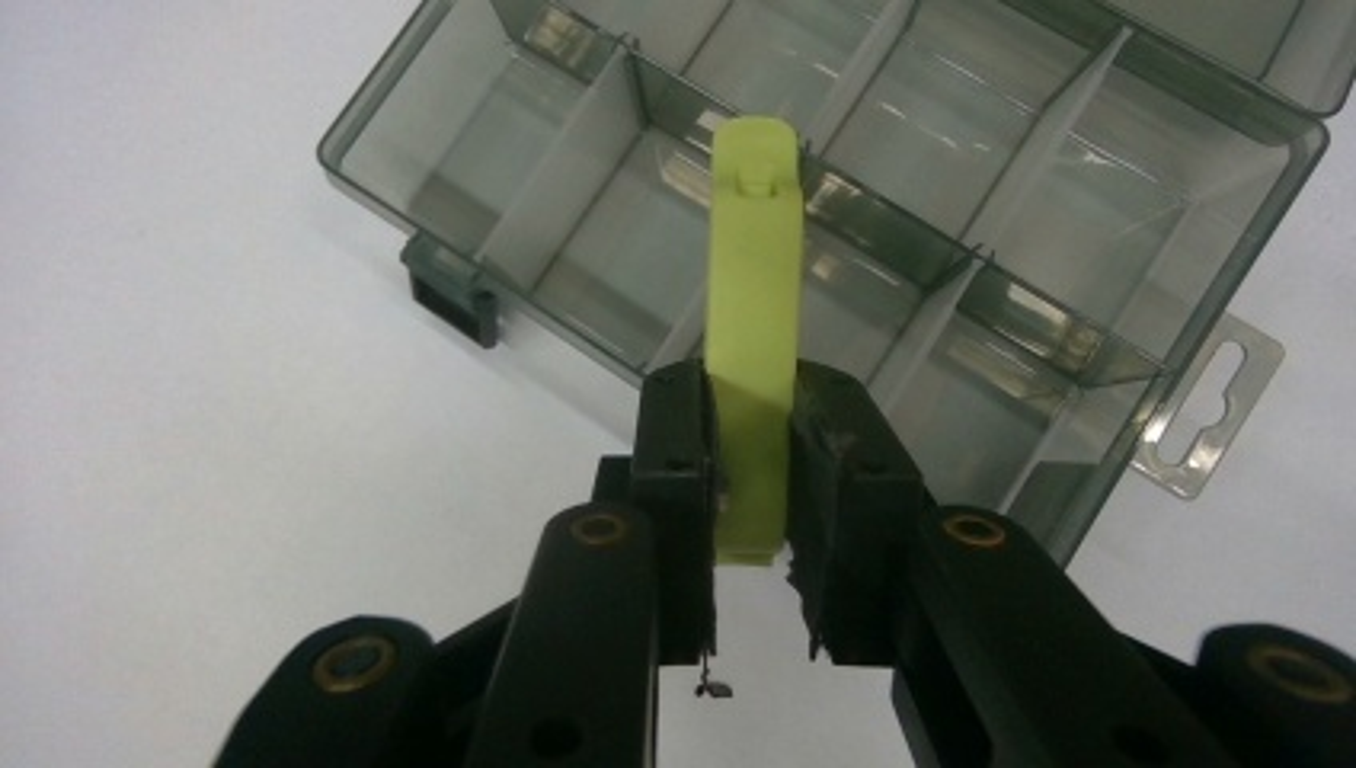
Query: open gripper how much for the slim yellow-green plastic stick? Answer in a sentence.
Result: Measured across, the slim yellow-green plastic stick comes to 10 mm.
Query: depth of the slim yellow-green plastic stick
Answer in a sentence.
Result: The distance between the lens and the slim yellow-green plastic stick is 85 mm.
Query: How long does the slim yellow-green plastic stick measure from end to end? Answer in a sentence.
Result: The actual length of the slim yellow-green plastic stick is close to 57 mm.
